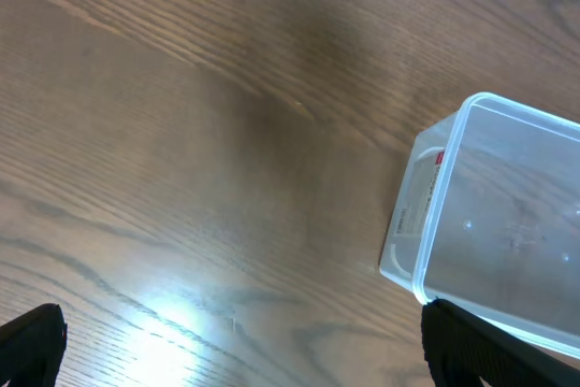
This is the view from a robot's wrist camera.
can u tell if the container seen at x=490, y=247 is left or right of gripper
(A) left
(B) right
B
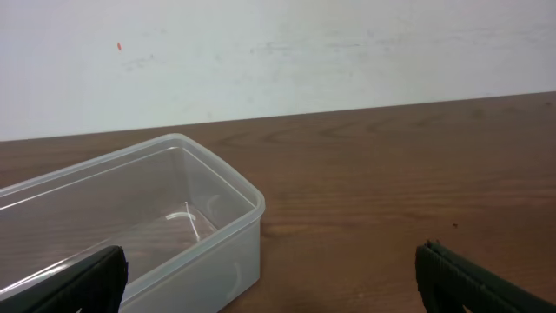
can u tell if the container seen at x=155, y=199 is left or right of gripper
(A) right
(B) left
B
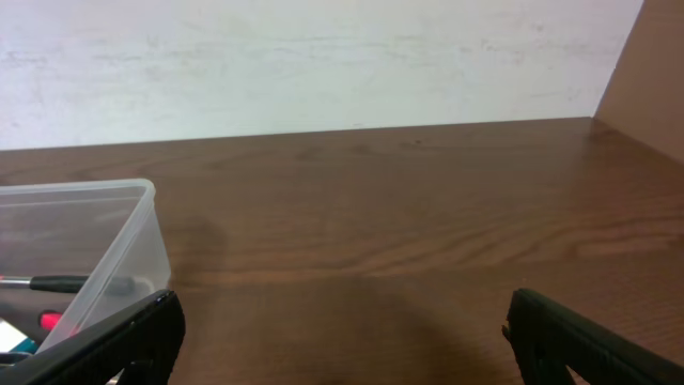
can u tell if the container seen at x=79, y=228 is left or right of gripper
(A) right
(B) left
B
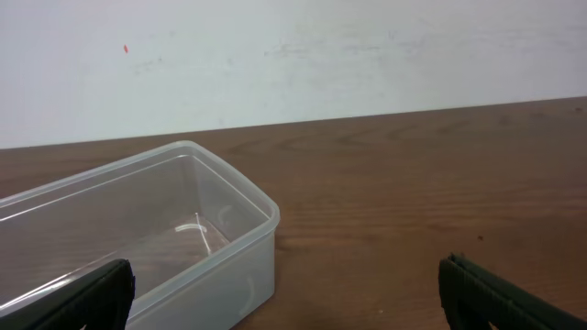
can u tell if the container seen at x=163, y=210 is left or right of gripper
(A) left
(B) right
A
